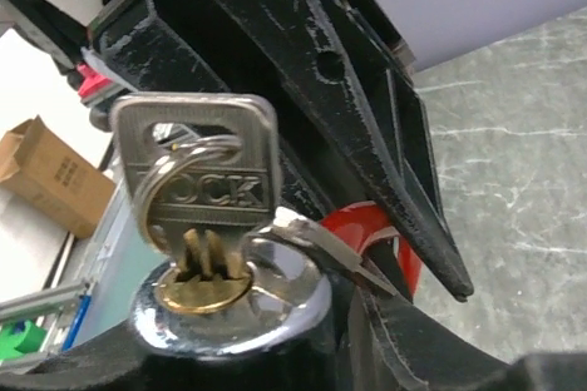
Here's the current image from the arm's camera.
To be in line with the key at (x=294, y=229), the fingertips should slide 0.2 cm right.
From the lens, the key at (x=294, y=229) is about 10.5 cm away.
